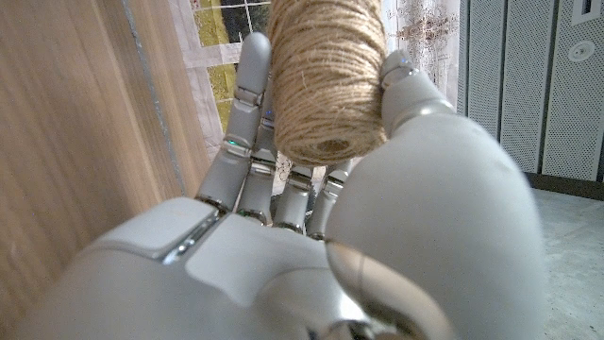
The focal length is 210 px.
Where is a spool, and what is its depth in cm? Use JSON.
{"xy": [326, 80], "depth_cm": 9.2}
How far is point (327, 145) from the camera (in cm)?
10.7
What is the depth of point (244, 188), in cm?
11.5
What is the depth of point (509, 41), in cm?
110.3
